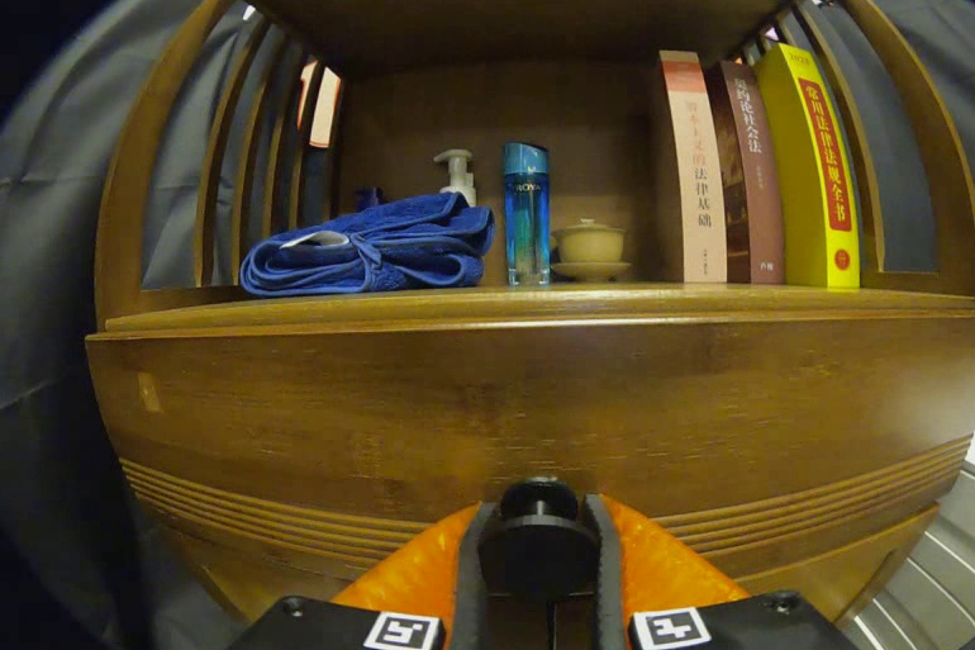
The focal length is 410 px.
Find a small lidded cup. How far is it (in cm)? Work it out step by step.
Pixel: (590, 246)
Edges: (555, 249), (624, 252)
Size in the image = sqrt((624 - 555)^2 + (252 - 249)^2) = 69 px
Physical size ≈ 7.5 cm
Distance = focal length * physical size / size in the image = 410 * 7.5 / 69 = 44.6 cm
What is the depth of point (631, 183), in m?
0.500
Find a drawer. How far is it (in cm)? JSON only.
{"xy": [538, 417], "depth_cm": 14.5}
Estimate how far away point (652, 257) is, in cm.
51.7
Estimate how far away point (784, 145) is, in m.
0.297
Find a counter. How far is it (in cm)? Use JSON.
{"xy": [538, 307], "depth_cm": 14.2}
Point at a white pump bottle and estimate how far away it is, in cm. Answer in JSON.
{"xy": [459, 176], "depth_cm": 46.3}
